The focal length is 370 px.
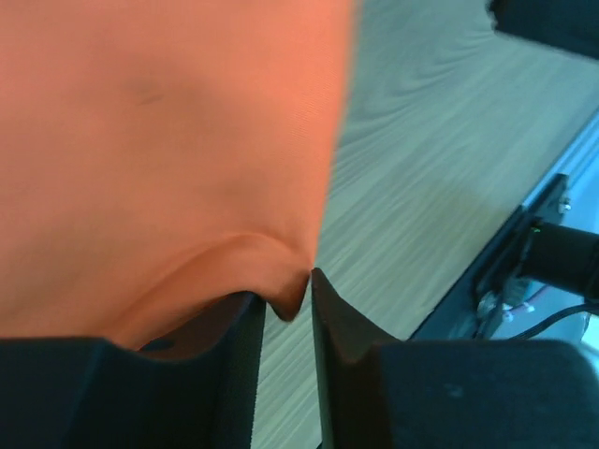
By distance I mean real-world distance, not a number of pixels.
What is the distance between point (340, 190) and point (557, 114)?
0.31 m

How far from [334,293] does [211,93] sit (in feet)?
0.26

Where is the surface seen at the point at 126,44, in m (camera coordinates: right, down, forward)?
(-0.051, -0.054, 0.106)

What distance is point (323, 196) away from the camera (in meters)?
0.18

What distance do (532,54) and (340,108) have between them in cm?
22.2

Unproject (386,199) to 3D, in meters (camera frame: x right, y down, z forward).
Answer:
(0.051, -0.018, 0.222)

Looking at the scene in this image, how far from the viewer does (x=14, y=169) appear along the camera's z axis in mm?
98

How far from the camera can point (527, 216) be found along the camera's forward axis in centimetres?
36.9

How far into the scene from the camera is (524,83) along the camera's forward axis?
30.0 cm

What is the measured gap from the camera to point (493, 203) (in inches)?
12.80

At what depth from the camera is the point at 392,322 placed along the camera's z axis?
26.7cm

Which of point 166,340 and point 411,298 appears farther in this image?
point 411,298

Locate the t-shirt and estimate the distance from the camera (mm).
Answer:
(160, 141), 121 mm

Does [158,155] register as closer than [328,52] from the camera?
Yes

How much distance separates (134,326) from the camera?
0.12 meters

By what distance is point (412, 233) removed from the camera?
0.25 metres

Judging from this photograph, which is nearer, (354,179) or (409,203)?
(354,179)

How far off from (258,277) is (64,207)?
6.3cm
